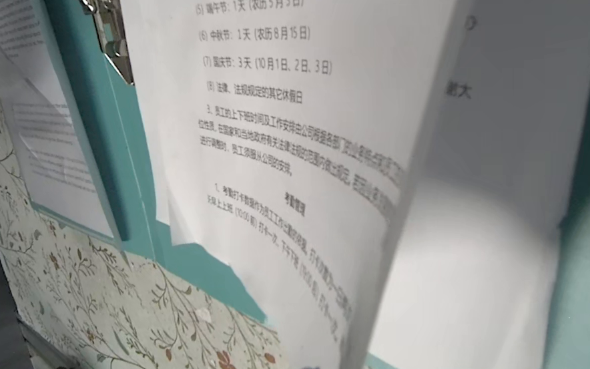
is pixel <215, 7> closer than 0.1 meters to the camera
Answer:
no
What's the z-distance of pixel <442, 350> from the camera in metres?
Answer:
Approximately 0.152 meters.
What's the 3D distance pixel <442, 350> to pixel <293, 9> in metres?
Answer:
0.115 meters or so.
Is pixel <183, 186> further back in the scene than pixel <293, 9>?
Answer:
yes
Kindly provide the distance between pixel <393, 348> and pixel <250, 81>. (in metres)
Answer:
Roughly 0.106 meters in a straight line.
